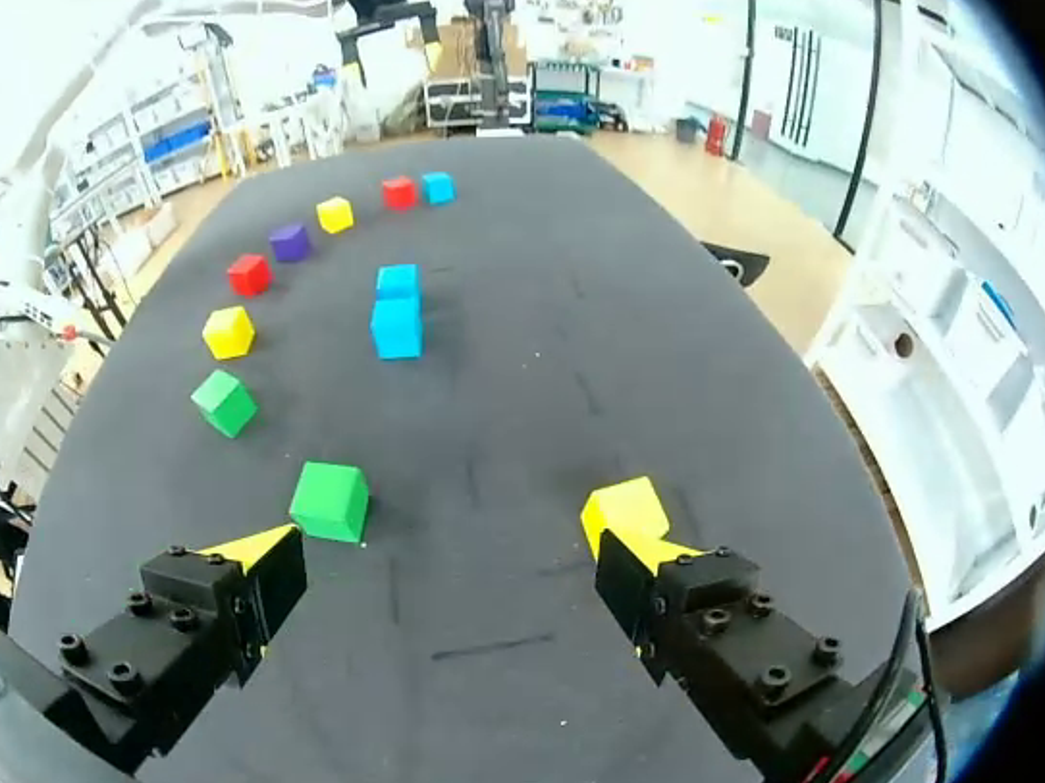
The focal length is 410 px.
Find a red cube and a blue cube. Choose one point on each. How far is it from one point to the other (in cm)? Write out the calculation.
Red cube: at (249, 272), depth ≈ 34.1 cm
Blue cube: at (400, 315), depth ≈ 27.3 cm
Offset across the image ≈ 17.3 cm
Depth offset = 34.1 - 27.3 = 6.8 cm
Total distance = √(offset across the image² + depth offset²) = √(17.3² + 6.8²) = 18.6 cm
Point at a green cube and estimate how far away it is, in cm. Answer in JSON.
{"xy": [228, 404], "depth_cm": 23.3}
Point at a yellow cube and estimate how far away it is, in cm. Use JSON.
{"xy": [228, 330], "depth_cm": 28.0}
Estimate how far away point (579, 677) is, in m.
0.145
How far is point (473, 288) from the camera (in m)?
0.338
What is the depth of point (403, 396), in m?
0.263
